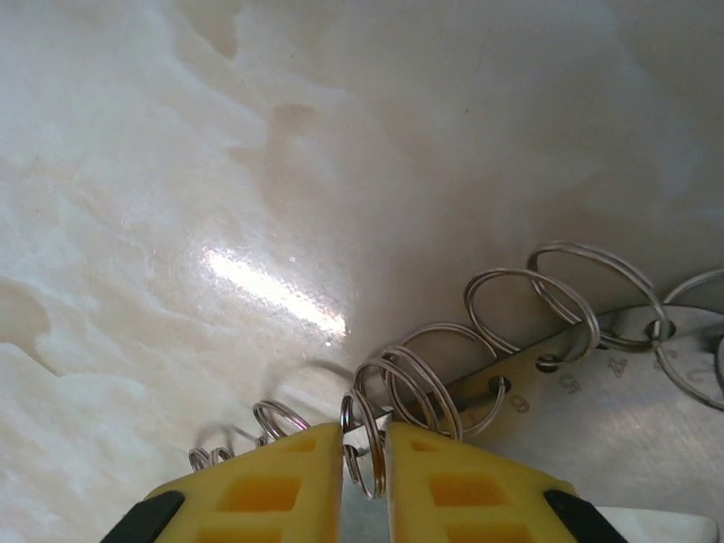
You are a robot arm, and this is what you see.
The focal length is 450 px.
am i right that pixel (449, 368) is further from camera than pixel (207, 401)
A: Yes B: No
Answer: B
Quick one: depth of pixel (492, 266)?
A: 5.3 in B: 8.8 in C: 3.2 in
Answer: C
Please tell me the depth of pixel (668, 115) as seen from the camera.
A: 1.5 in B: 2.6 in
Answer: B
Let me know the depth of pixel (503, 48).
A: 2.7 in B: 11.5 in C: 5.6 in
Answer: A
